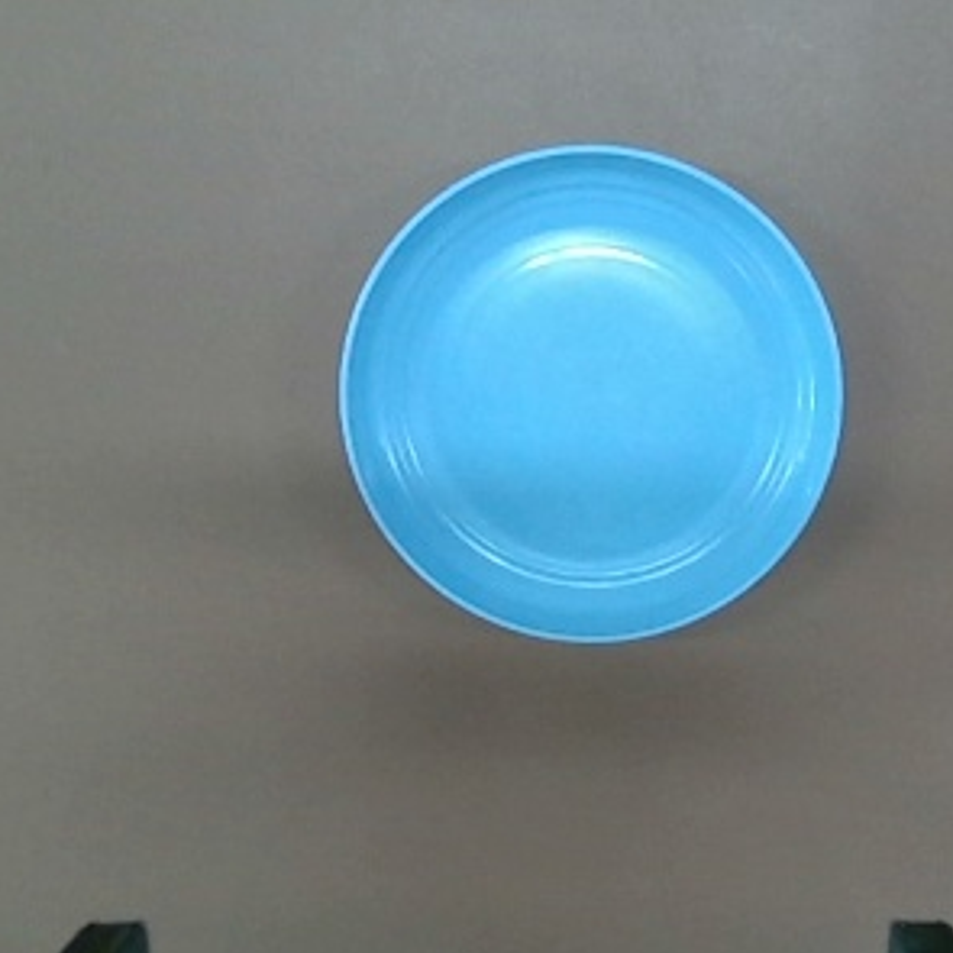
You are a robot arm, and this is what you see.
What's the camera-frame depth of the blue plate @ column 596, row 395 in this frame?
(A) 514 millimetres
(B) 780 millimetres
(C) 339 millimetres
(A) 514 millimetres
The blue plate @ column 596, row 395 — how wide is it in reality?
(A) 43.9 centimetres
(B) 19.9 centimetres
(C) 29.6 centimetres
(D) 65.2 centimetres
(B) 19.9 centimetres
